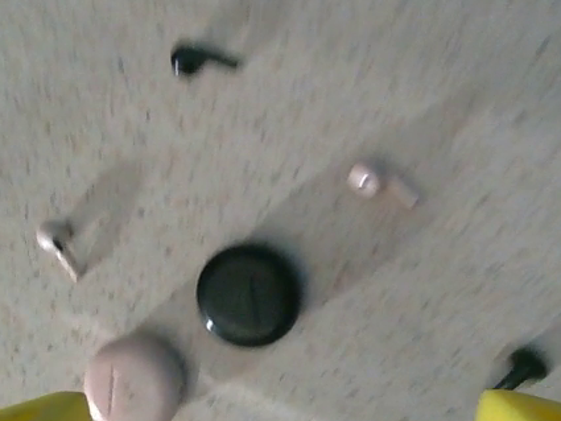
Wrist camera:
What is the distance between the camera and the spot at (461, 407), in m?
~0.231 meters
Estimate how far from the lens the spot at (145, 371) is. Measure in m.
~0.240 meters
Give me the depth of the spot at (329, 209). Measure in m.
~0.240 meters
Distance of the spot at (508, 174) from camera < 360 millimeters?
yes
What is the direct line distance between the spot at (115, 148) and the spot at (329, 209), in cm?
~11.2 centimeters
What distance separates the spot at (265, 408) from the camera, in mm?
~249 millimeters
